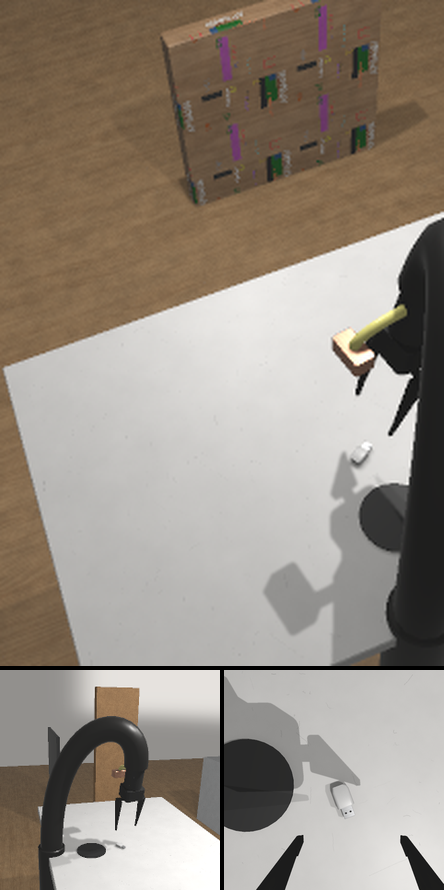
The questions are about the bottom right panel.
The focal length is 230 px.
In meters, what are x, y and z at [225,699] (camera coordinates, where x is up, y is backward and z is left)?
(0.088, -0.258, 0.118)

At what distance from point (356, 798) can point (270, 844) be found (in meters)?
0.106

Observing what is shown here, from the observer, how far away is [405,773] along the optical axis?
0.250 meters

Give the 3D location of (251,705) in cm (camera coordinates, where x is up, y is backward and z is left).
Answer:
(8.2, -25.7, 9.0)

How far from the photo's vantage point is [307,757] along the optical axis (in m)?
0.254

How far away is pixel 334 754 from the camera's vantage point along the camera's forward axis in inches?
9.96

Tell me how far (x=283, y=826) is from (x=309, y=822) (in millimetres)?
29

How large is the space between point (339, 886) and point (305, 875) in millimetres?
39

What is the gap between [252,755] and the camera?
0.252 m

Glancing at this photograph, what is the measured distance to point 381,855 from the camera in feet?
0.822

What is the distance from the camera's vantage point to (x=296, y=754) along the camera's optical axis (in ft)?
0.835

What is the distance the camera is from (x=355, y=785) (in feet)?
0.827

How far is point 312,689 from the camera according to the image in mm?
254

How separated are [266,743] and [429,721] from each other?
0.180 m

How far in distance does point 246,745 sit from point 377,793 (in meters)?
0.151

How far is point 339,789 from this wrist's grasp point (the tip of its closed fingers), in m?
0.082

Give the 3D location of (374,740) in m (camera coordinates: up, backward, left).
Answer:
(0.044, -0.252, -0.045)

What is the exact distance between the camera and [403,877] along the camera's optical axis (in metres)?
0.250

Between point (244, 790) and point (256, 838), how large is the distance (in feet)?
0.177
